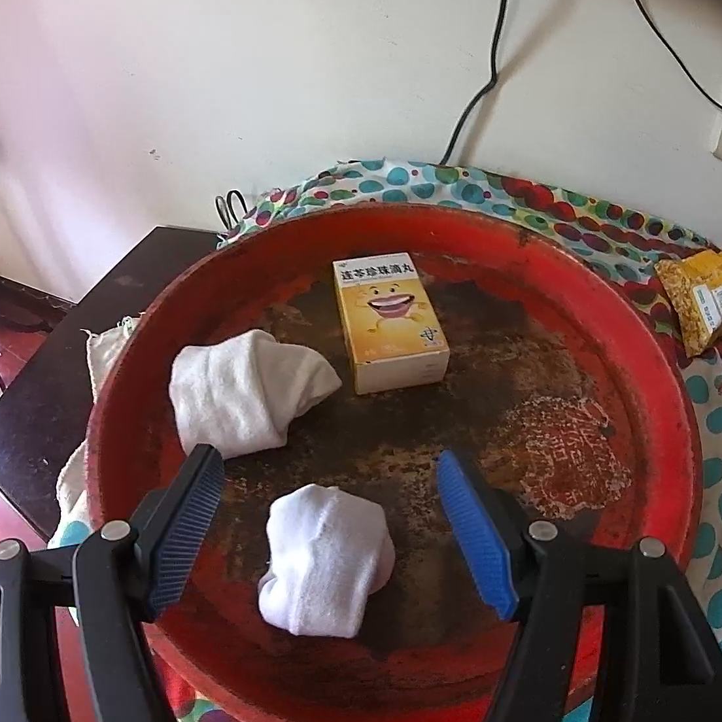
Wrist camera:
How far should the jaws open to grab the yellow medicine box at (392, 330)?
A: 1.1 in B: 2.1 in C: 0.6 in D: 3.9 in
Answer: B
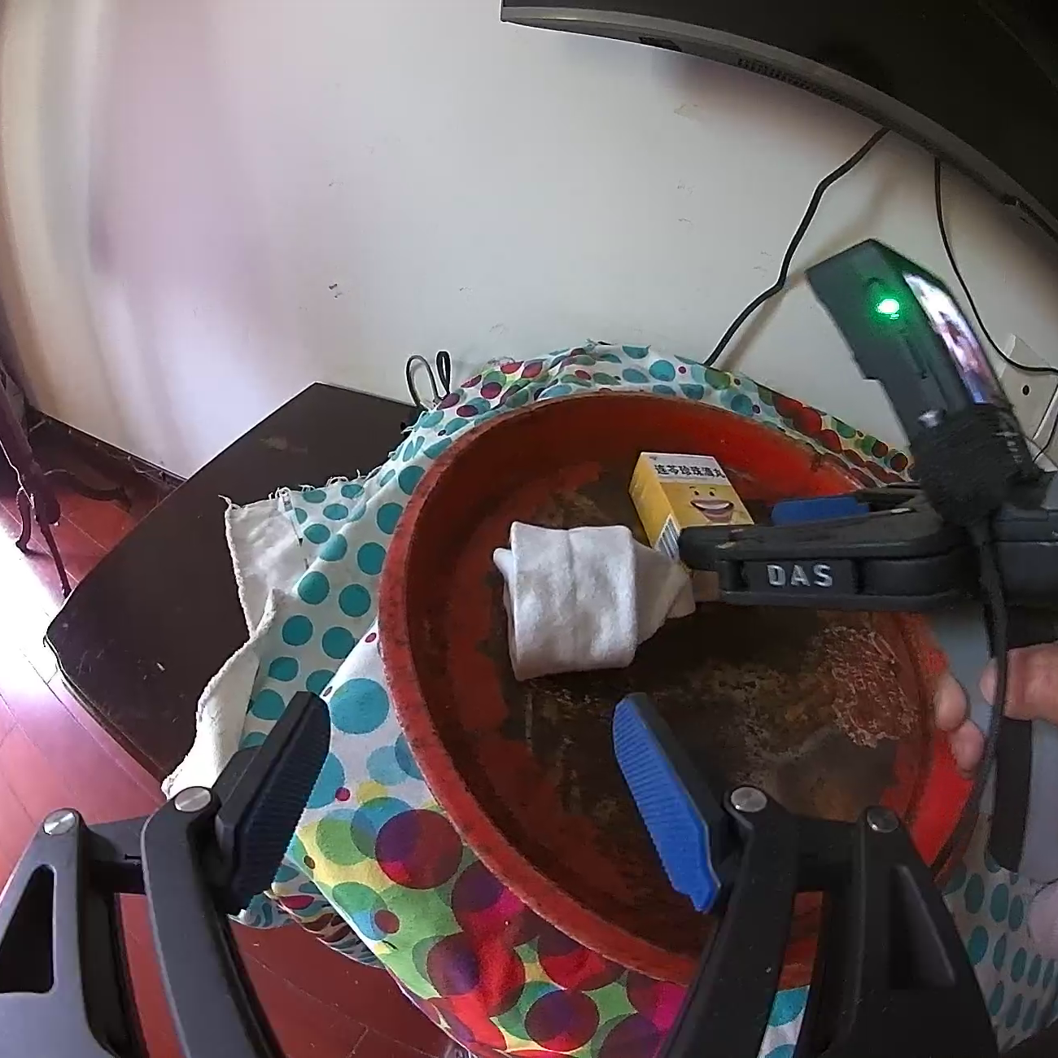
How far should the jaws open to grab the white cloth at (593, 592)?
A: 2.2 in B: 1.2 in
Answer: A
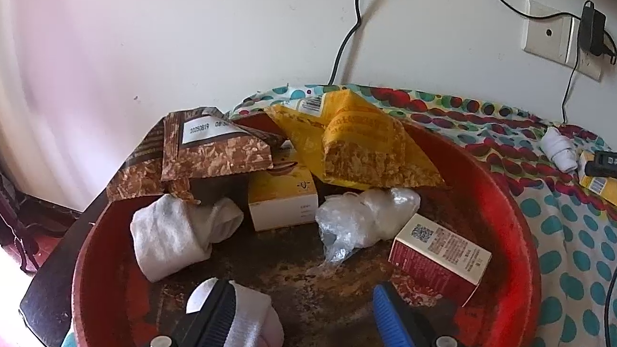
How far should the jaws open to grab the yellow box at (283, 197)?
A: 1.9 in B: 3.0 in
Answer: A
